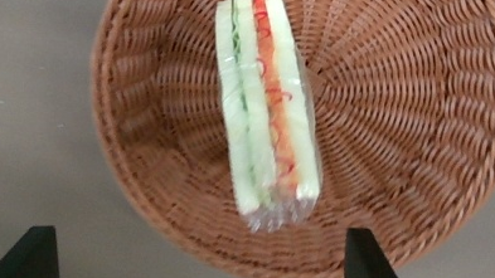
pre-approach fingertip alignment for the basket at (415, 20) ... Right by 14 cm, up by 6 cm.
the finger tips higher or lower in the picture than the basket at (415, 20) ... Lower.
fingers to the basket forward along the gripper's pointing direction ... 20 cm.
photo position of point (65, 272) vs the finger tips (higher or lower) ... Lower.
